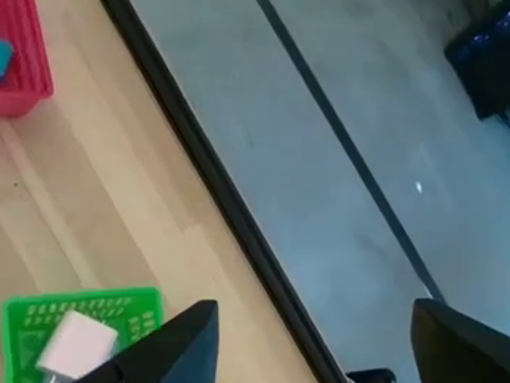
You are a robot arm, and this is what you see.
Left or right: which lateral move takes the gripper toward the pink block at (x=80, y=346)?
left
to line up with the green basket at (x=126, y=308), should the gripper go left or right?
left
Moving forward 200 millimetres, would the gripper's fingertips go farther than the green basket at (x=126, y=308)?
no
